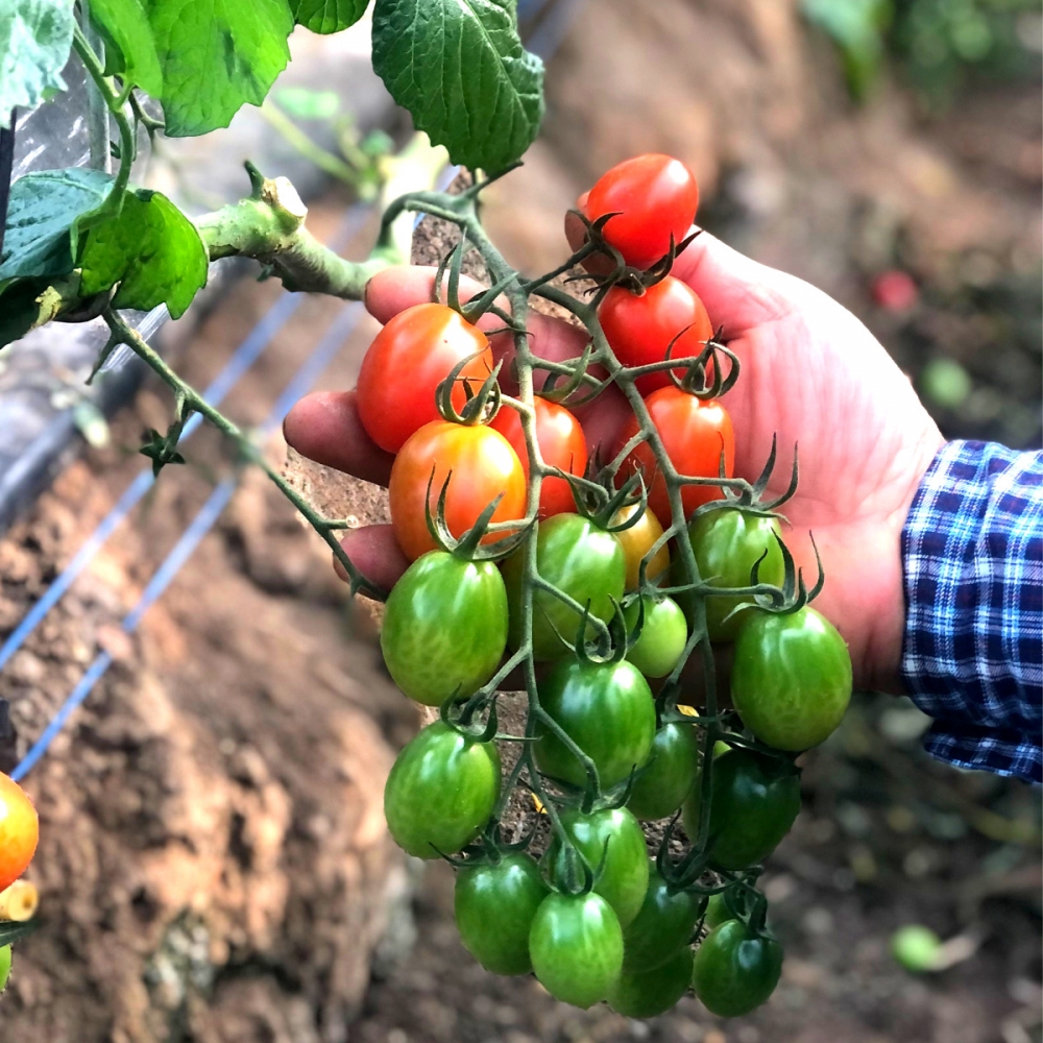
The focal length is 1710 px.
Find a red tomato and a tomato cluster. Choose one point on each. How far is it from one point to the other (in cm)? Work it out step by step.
Red tomato: pixel (417, 370), depth ≈ 48.7 cm
Tomato cluster: pixel (597, 631), depth ≈ 44.2 cm
Gap in the image plane ≈ 8.6 cm
Depth gap = 48.7 - 44.2 = 4.5 cm
Total distance = √(gap in the image plane² + depth gap²) = √(8.6² + 4.5²) = 9.7 cm
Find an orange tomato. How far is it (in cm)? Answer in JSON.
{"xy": [465, 483], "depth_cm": 45.1}
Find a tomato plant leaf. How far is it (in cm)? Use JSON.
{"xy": [145, 256], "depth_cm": 44.6}
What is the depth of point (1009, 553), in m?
0.560
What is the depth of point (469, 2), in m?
0.513
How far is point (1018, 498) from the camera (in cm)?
57.2
